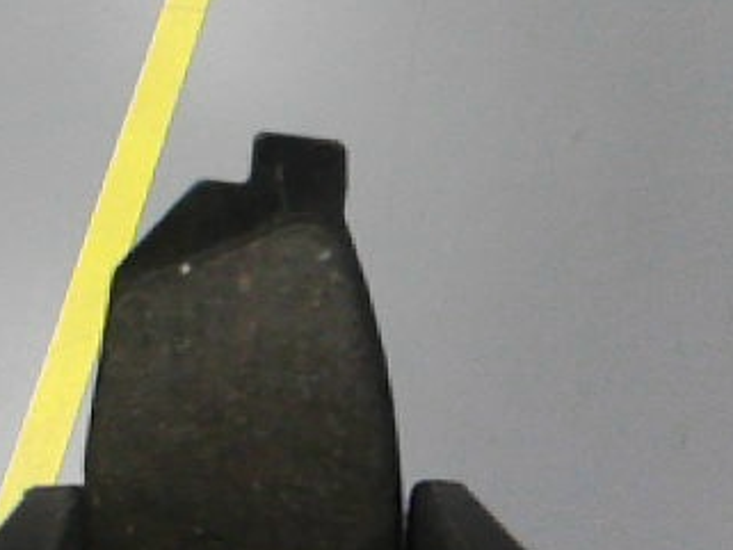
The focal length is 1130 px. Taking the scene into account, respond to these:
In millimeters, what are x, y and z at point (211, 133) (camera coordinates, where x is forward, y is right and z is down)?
(1329, -184, -169)

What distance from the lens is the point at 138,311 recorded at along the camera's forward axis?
12.1 cm

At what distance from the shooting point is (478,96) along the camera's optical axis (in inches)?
52.18

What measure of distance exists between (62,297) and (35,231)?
99 mm

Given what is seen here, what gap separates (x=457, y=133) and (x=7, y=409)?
0.590 m

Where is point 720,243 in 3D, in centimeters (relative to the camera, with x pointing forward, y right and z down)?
(121.9, 36.3, -3.3)

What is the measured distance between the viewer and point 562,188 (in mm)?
1263

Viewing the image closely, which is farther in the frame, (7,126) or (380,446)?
(7,126)

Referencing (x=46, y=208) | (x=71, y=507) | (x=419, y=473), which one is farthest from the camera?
(x=46, y=208)

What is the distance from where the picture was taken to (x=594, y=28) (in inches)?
53.30

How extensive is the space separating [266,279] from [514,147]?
3.901 ft

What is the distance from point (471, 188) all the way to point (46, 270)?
0.488 m

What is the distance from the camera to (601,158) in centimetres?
127.5

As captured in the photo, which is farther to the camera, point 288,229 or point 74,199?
point 74,199

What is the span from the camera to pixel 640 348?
1.174m

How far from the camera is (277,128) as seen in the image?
1.147 meters

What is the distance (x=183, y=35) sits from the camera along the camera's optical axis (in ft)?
4.604

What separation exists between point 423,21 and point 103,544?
4.302 ft

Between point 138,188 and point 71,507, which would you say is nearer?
point 71,507

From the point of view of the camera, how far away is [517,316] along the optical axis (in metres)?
1.198

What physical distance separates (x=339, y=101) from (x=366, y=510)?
48.80 inches

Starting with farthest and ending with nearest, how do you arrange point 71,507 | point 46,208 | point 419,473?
point 46,208 > point 419,473 > point 71,507

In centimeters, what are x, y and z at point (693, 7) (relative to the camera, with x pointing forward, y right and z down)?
(135.6, 37.3, -30.8)
